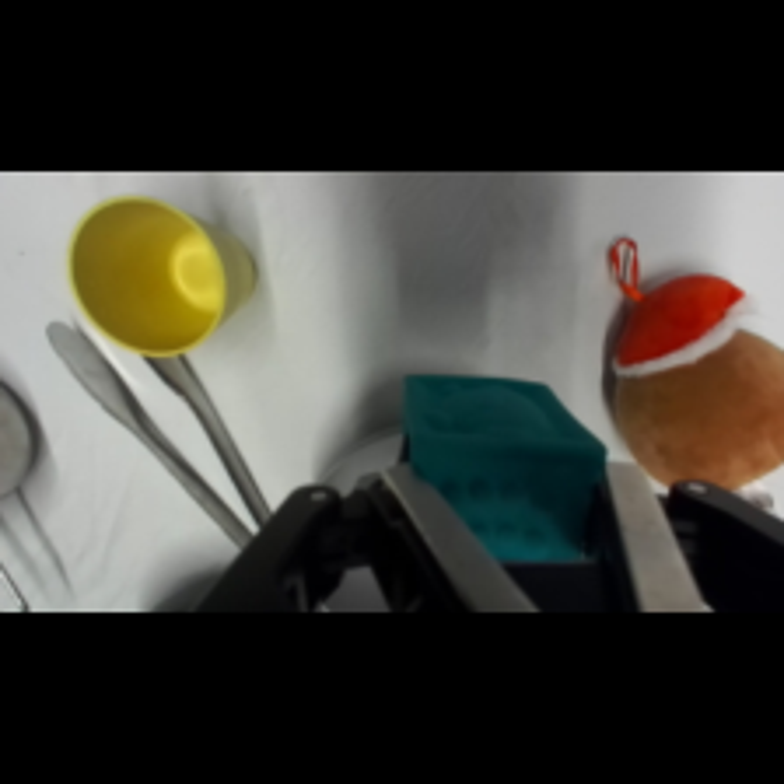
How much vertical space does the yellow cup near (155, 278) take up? Approximately 78mm.
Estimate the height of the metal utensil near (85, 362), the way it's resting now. Approximately 25mm.
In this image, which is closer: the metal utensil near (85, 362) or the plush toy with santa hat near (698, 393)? The plush toy with santa hat.
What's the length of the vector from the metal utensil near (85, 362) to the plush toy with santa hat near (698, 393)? Approximately 388mm.
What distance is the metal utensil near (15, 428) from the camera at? Approximately 303mm.
